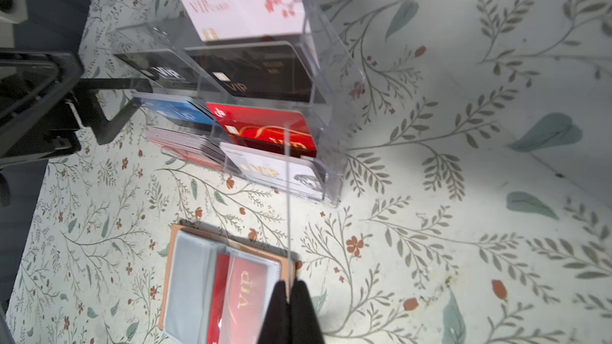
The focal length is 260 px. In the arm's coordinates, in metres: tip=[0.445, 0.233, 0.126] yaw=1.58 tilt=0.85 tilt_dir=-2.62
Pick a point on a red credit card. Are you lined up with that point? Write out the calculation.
Red credit card: at (260, 124)
Going straight down, the gripper lands at: (289, 296)
Gap right in the picture ≈ -0.039 m
Gap up in the picture ≈ 0.080 m
Picture right, in the arm's axes = (cos(yaw), sin(yaw)) = (cos(1.58), sin(1.58)) = (-0.009, 1.000)
Picture up, in the arm's axes = (-sin(yaw), cos(yaw)) = (-1.000, -0.009)
Move = gap right · picture right + gap up · picture up = -0.039 · (-0.009, 1.000) + 0.080 · (-1.000, -0.009) = (-0.080, -0.040) m
Goal = tip + move = (0.445, 0.233) + (-0.080, -0.040) = (0.365, 0.193) m
Length of the move = √((-0.080)² + (-0.040)²) = 0.089 m
Lined up (within 0.02 m)? 0.089 ≥ 0.02, so no
